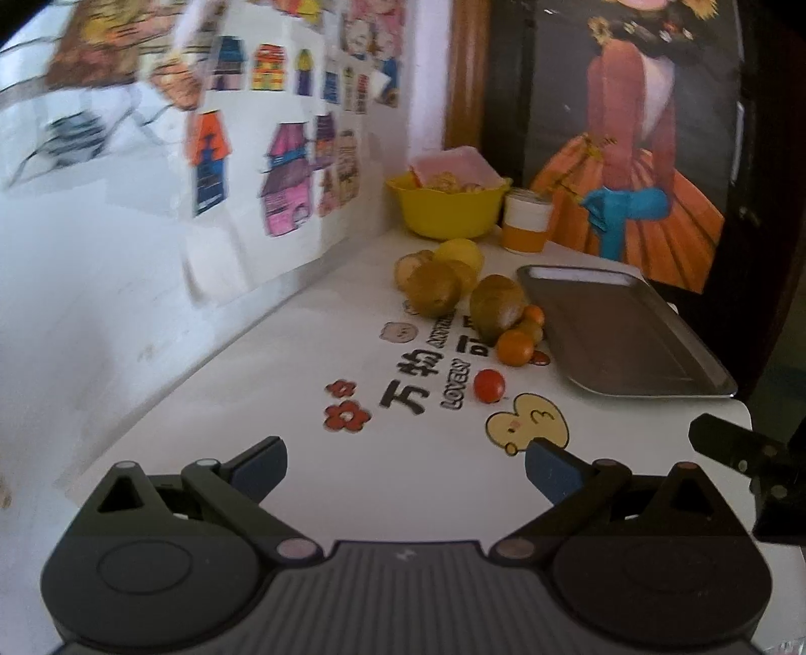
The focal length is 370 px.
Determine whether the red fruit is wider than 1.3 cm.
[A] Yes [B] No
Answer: A
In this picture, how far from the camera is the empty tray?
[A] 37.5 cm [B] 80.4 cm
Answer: A
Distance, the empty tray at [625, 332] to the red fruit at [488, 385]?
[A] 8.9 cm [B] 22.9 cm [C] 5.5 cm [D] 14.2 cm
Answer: B
